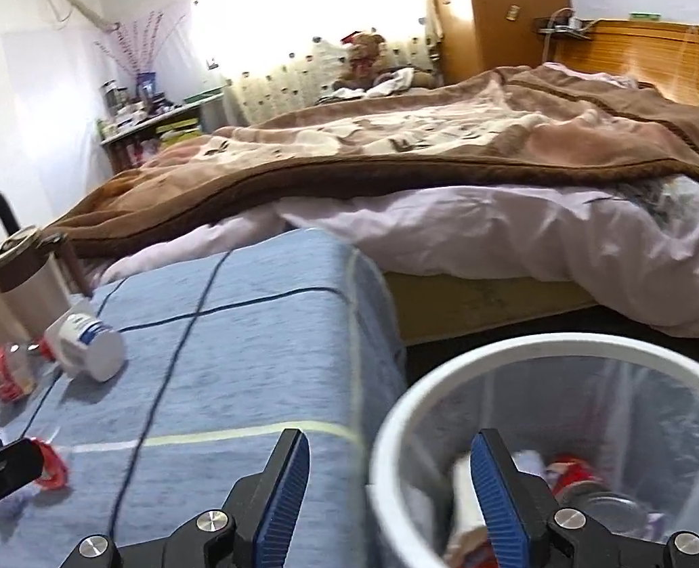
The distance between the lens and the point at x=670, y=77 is 97 centimetres.
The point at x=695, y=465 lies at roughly 19 centimetres from the camera.
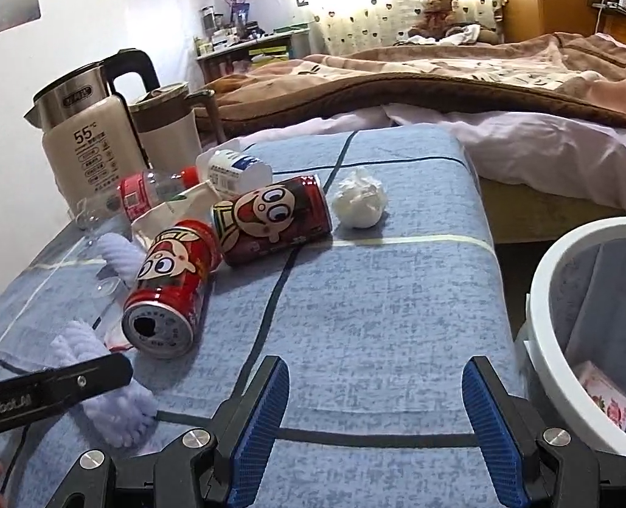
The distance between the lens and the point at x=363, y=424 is 16 centimetres.
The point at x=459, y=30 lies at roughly 200 centimetres from the camera.
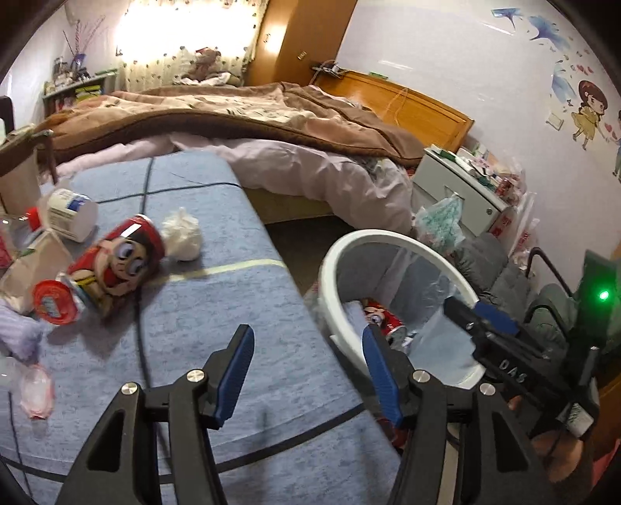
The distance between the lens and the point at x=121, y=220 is 21 centimetres.
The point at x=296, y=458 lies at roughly 12 centimetres from the camera.
